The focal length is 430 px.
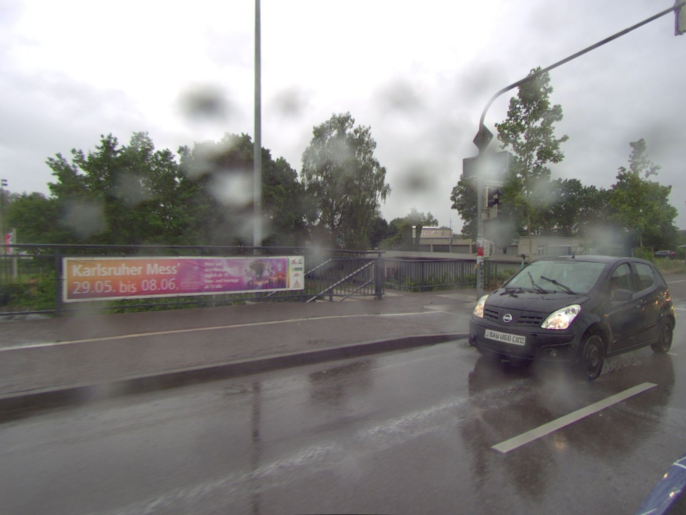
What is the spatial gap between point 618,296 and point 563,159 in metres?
13.5

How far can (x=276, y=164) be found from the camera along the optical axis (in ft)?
133

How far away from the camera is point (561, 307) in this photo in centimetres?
520

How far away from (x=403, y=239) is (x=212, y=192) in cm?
4909

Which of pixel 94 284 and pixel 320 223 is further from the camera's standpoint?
pixel 320 223

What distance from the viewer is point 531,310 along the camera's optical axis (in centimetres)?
530

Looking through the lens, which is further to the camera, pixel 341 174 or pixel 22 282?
pixel 341 174

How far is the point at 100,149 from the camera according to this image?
1184 inches

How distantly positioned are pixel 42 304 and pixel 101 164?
85.2ft

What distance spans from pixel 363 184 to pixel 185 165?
17.1 meters

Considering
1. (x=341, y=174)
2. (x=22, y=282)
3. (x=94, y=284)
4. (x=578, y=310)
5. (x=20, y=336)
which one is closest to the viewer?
(x=578, y=310)

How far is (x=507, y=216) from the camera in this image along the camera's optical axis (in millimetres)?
55202

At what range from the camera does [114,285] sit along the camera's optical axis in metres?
8.25

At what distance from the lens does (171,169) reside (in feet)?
106

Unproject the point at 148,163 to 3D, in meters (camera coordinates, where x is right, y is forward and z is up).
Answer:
(-16.03, 35.19, 7.48)

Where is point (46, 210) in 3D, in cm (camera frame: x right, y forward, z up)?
(-2276, 3281, 351)

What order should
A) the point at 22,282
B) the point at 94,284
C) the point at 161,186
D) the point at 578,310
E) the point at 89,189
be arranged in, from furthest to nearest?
the point at 161,186 > the point at 89,189 > the point at 94,284 > the point at 22,282 > the point at 578,310

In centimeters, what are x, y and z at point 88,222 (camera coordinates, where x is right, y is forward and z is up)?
(-1880, 3157, 245)

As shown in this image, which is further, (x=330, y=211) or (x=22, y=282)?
(x=330, y=211)

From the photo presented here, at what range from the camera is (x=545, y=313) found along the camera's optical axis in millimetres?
5135

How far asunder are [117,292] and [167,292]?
90 centimetres

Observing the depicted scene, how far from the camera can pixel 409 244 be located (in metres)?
73.3

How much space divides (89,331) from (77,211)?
28.8 m
